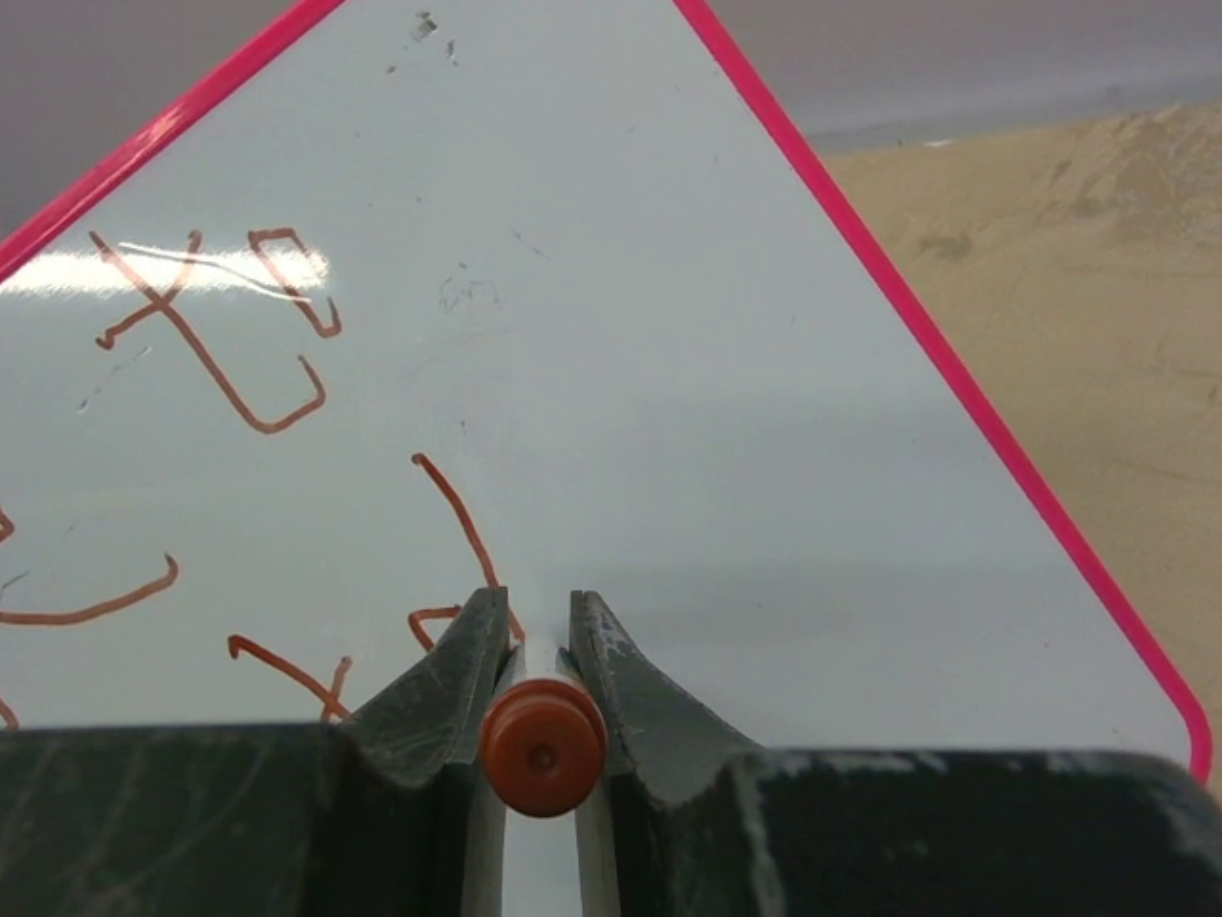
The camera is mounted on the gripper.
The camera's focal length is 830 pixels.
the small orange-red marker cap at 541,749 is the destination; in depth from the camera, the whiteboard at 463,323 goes closer
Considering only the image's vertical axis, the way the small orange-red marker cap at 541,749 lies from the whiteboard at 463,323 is down.
